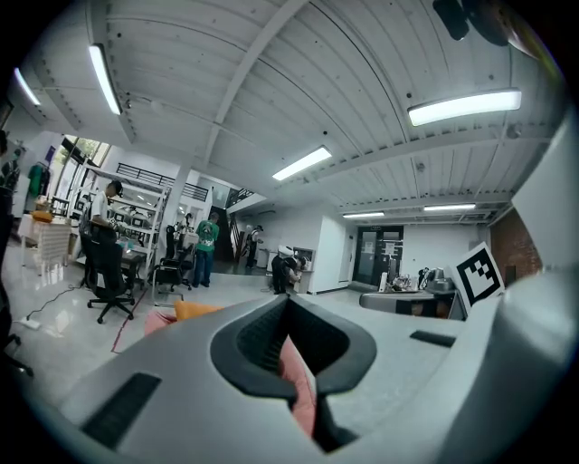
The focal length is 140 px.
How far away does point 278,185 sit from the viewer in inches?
145.72

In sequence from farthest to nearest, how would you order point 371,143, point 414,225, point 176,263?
point 414,225 → point 176,263 → point 371,143

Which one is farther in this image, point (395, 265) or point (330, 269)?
point (330, 269)

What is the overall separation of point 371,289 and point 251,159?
5.689m

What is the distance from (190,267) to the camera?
2374 millimetres

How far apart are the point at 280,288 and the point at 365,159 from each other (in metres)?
3.277

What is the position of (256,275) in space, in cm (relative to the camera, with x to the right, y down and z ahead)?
(-90.7, 133.4, 377.5)

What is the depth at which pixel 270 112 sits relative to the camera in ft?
4.826

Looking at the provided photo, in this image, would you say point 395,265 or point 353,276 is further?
point 353,276

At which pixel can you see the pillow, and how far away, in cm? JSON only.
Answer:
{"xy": [195, 310], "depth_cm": 40.3}

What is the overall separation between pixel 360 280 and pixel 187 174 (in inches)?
262.49

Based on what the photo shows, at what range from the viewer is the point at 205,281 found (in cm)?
276.9

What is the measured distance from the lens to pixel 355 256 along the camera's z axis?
5380mm

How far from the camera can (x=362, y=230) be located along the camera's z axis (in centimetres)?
542.0

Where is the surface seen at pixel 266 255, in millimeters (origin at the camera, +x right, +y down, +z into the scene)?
(-852, 1004, 5316)

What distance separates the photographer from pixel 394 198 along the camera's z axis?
9.953 ft

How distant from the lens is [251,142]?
6.174ft

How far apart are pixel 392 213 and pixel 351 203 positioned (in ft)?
4.756
